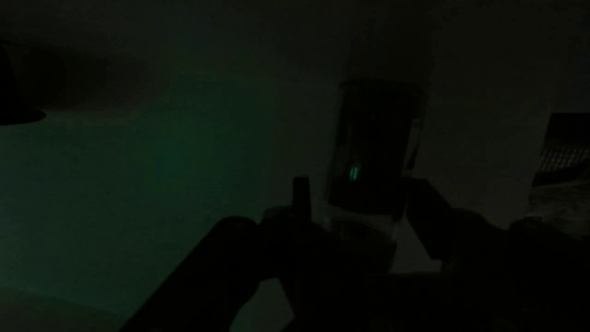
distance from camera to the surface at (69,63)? 28.9 cm
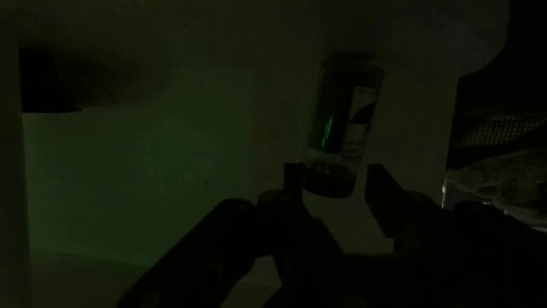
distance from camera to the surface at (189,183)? 35.5 cm
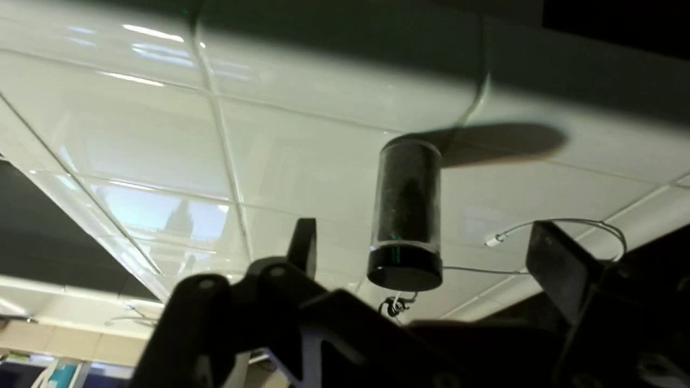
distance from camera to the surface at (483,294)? 50.8 cm
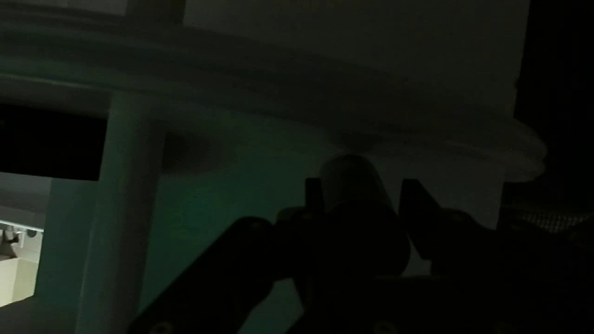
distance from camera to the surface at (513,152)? 16.6 cm
